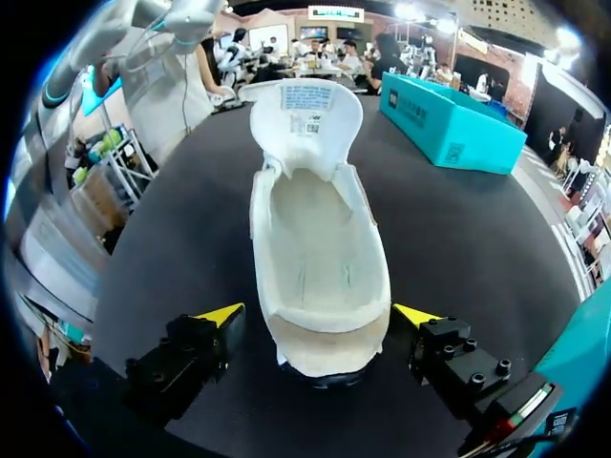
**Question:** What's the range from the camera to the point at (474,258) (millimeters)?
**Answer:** about 212 mm

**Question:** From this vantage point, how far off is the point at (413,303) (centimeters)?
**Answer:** about 18.5 cm

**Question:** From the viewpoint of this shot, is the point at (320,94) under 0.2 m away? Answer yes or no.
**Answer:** yes

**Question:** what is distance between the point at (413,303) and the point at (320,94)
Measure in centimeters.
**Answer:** about 20.7 cm

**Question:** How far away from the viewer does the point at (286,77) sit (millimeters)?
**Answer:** about 1036 mm

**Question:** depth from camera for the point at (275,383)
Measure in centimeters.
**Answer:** about 14.2 cm

